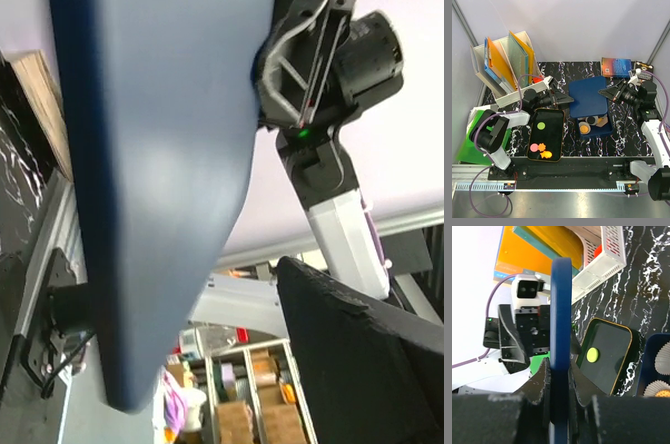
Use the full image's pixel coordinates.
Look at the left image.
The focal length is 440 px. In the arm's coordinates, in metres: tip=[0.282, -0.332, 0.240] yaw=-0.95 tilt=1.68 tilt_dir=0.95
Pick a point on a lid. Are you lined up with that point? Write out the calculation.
Lid: at (157, 138)
Where the gripper would land, going straight down: (152, 265)
Error right in the image ≈ -0.045 m
Error up in the image ≈ -0.006 m, ignoring height (the point only appears above the landing spot because of the viewpoint)
Image right, in the arm's axes = (cos(yaw), sin(yaw)) = (cos(-0.95), sin(-0.95)) = (0.582, -0.813)
Image up, in the arm's axes = (-sin(yaw), cos(yaw)) = (0.813, 0.582)
Move = error right × image right + error up × image up = -0.045 × (0.582, -0.813) + (-0.006) × (0.813, 0.582) = (-0.031, 0.033) m
Goal = tip + move = (0.282, -0.332) + (-0.031, 0.033) = (0.251, -0.299) m
Distance to move = √((-0.031)² + 0.033²) = 0.045 m
Lined up (within 0.02 m)? 0.045 ≥ 0.02, so no
